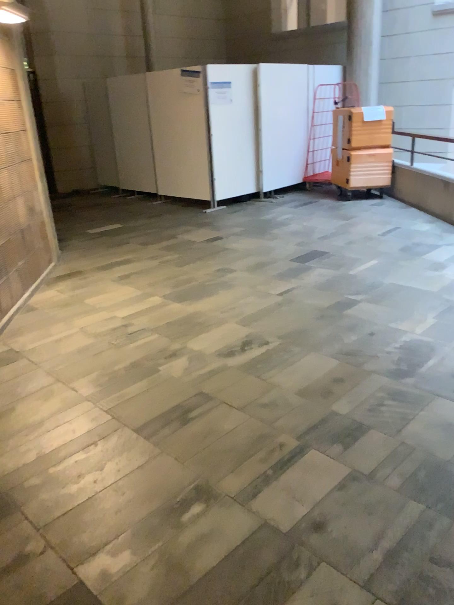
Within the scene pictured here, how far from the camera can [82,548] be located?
1.79 m

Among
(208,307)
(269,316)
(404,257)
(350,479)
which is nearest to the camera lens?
(350,479)

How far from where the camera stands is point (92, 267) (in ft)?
16.1

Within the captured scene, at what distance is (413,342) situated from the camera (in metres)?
3.12

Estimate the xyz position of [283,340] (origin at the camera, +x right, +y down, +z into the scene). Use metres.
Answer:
(0.37, 0.29, 3.25)

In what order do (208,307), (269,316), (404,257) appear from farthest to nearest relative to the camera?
(404,257)
(208,307)
(269,316)

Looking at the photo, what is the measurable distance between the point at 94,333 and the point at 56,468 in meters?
1.43

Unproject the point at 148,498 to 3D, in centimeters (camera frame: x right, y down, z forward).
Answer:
(-31, 81, 200)

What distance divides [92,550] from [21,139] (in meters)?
3.41

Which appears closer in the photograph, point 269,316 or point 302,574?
point 302,574

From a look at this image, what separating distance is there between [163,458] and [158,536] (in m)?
0.43

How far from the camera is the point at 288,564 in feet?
5.52

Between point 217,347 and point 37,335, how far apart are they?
4.28ft

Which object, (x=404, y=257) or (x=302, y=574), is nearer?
(x=302, y=574)

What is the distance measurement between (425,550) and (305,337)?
1673 millimetres

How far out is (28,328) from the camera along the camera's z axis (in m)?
3.65

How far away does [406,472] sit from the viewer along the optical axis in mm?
2047

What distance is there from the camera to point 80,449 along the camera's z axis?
7.59 ft

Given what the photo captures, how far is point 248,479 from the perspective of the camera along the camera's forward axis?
207cm

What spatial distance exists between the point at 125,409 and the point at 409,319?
2011mm

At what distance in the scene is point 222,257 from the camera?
4.98 m

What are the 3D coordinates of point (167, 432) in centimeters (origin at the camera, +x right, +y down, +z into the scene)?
(-28, 65, 240)
